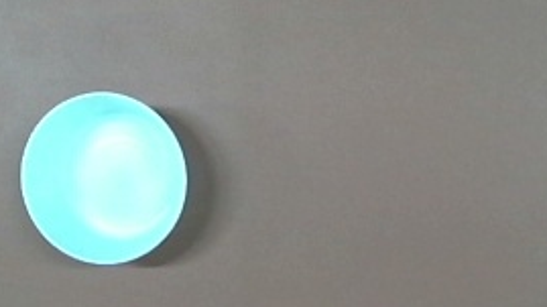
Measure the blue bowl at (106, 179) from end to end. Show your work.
Actual span ≈ 12.4 cm
Edge pixels: (103, 92), (103, 263)
Span in pixels = 263 - 92 = 171 px
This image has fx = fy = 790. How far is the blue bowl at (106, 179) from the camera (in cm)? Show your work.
Distance from the camera = focal length · actual span / span in pixels = 790 · 12.4 / 171 = 57.3 cm
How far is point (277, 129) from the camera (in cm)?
57.5
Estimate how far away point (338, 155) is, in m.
0.572
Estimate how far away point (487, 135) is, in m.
0.556
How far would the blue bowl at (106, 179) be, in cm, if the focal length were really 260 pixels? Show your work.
Distance from the camera = focal length · actual span / span in pixels = 260 · 12.4 / 171 = 18.9 cm
